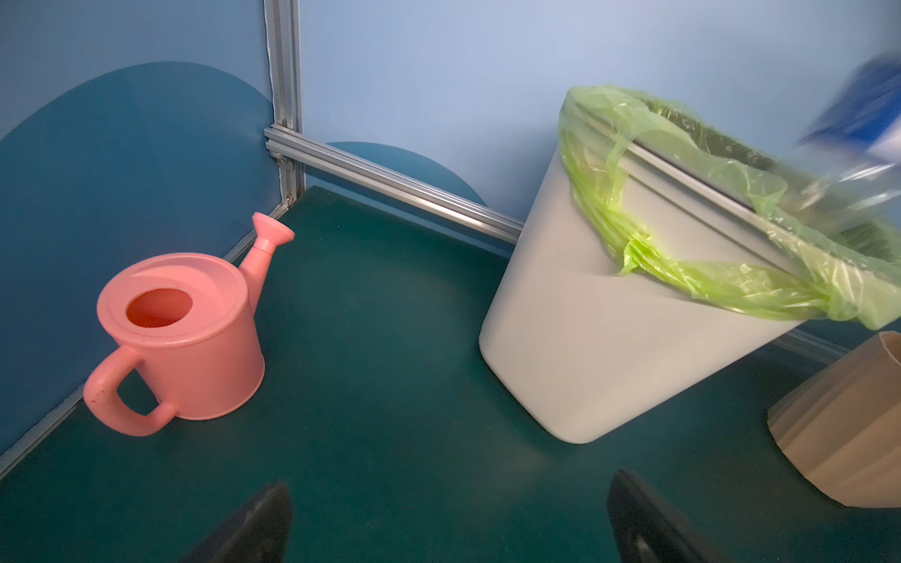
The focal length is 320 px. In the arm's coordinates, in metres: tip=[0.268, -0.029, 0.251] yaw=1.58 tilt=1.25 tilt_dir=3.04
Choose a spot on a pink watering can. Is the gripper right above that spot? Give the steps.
Pink watering can: pixel (176, 308)
Going straight down, the gripper lands: below the image
Error right in the image ≈ -0.182 m
Error up in the image ≈ 0.155 m
Image right, in the arm's axes = (cos(yaw), sin(yaw)) = (cos(1.58), sin(1.58)) = (-0.009, 1.000)
Image up, in the arm's axes = (-sin(yaw), cos(yaw)) = (-1.000, -0.009)
Move = error right × image right + error up × image up = -0.182 × (-0.009, 1.000) + 0.155 × (-1.000, -0.009) = (-0.153, -0.183) m
Goal = tip + move = (0.268, -0.029) + (-0.153, -0.183) = (0.115, -0.212) m
Length of the move = √((-0.153)² + (-0.183)²) = 0.239 m
Lined up (within 0.02 m)? 0.239 ≥ 0.02, so no
